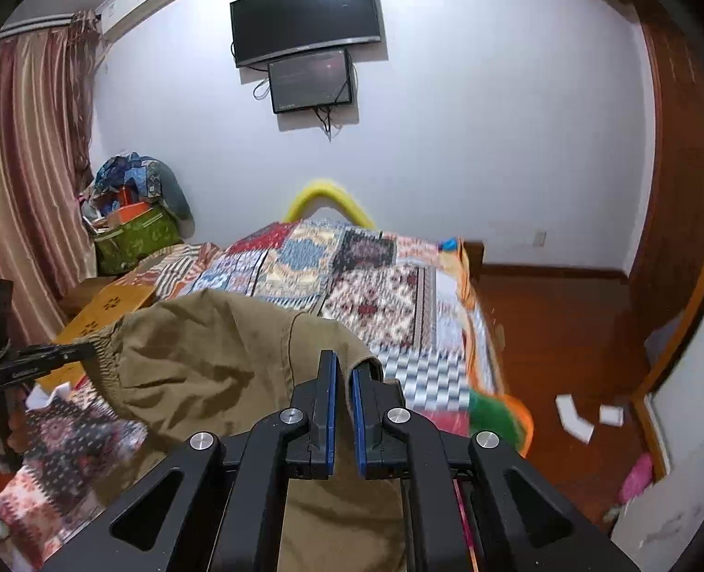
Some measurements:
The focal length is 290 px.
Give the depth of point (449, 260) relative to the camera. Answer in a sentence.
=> Point (449, 260) has a depth from the camera of 0.708 meters.
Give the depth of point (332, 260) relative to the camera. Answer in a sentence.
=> Point (332, 260) has a depth from the camera of 0.706 meters.
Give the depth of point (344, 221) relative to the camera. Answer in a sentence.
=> Point (344, 221) has a depth from the camera of 1.579 meters.
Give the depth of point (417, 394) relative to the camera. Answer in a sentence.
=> Point (417, 394) has a depth from the camera of 0.375 meters.
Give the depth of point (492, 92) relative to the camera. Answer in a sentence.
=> Point (492, 92) has a depth from the camera of 1.071 meters.
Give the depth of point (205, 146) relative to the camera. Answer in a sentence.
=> Point (205, 146) has a depth from the camera of 1.377 meters.
